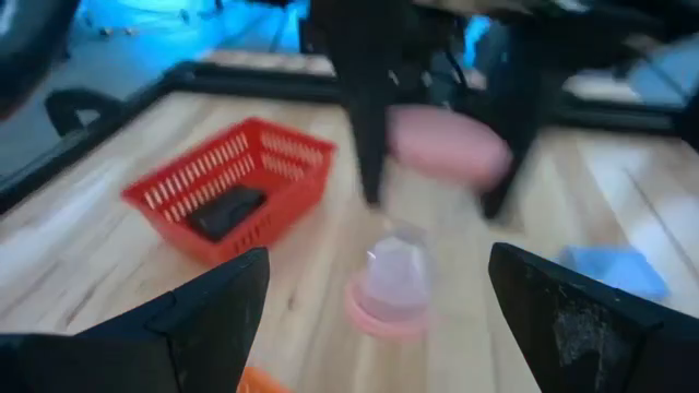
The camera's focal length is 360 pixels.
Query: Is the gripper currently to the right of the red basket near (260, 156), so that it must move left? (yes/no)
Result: yes
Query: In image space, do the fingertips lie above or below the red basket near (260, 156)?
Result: below
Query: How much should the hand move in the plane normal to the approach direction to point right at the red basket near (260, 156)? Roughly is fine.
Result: left 0.11 metres, down 0.03 metres
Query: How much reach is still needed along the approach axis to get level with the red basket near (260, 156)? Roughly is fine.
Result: about 0.28 metres
